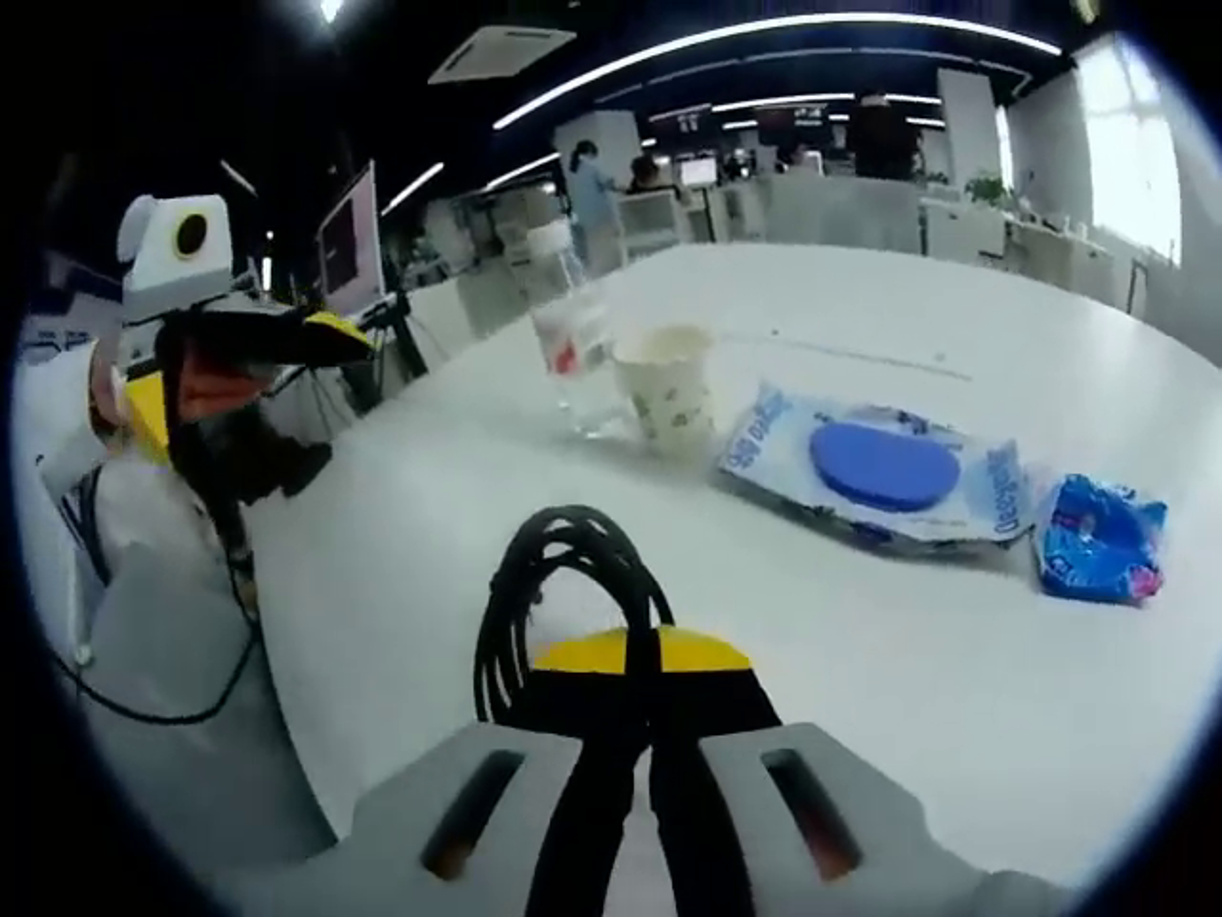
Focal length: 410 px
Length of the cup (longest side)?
9.4 cm.
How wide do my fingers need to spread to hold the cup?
5.6 cm.
